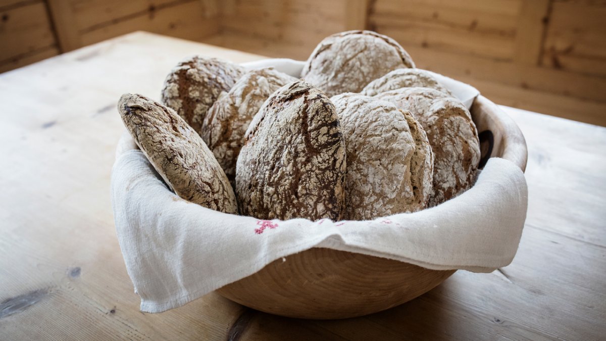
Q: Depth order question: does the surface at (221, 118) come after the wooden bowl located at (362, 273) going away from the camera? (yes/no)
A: Yes
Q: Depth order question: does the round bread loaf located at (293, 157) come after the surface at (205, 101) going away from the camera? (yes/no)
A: No
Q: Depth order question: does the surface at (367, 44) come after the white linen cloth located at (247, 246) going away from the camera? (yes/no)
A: Yes
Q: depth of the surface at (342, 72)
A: 91.4 cm, roughly.
